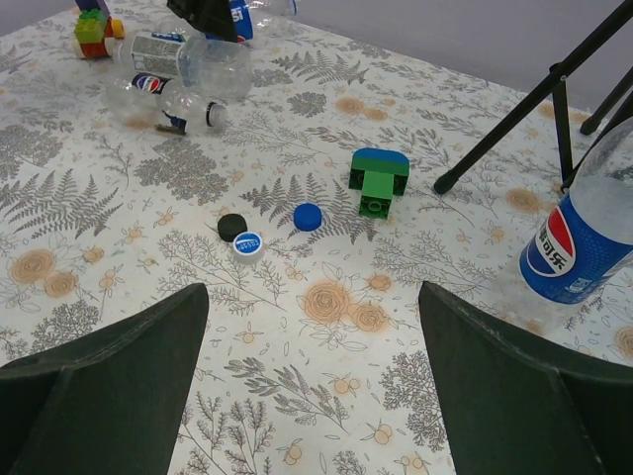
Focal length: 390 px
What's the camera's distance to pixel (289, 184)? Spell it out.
Forty-five centimetres.
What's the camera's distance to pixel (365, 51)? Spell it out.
Sixty-five centimetres.
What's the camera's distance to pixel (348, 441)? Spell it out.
Twenty-nine centimetres.
